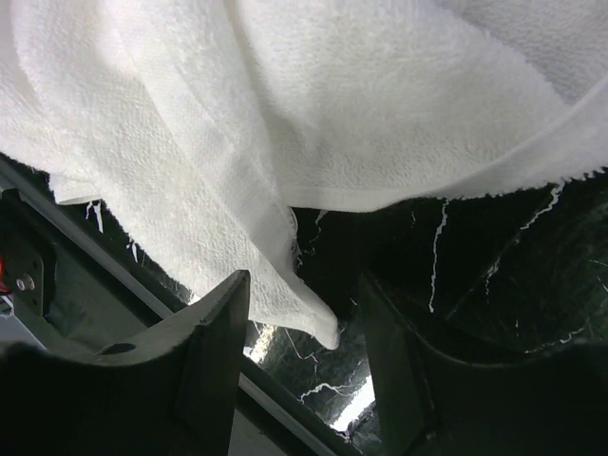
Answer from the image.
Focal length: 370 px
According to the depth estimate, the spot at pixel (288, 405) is 199 mm from the camera.
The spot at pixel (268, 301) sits 165 mm from the camera.
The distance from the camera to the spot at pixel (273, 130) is 122 mm.
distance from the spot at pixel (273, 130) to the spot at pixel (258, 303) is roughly 80 mm
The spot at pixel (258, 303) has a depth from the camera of 167 mm.
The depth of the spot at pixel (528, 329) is 127 mm.
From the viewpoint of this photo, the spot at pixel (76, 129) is 139 mm away.
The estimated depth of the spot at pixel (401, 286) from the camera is 146 mm.
